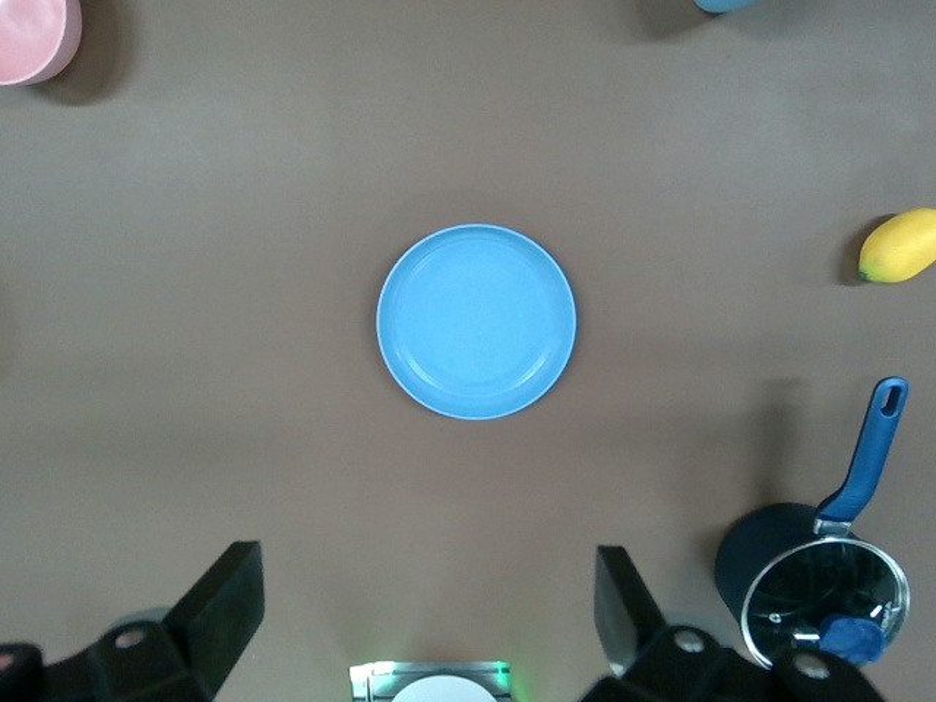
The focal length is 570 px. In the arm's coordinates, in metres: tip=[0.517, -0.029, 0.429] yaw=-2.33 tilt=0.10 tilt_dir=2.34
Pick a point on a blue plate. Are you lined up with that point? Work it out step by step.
Blue plate: pixel (477, 322)
Going straight down, the gripper lands at: (458, 322)
Error right in the image: about 0.019 m
Error up in the image: about -0.001 m
Image right, in the arm's axes = (cos(yaw), sin(yaw)) = (cos(-2.33), sin(-2.33)) = (-0.688, -0.725)
Image up, in the arm's axes = (-sin(yaw), cos(yaw)) = (0.725, -0.688)
Move = error right * image right + error up * image up = 0.019 * (-0.688, -0.725) + (-0.001) * (0.725, -0.688) = (-0.014, -0.013) m
New position = tip + move = (0.517, -0.029) + (-0.014, -0.013) = (0.503, -0.042) m
Length of the move = sqrt((-0.014)^2 + (-0.013)^2) = 0.019 m
Lined up (within 0.02 m)? 0.019 < 0.02, so yes
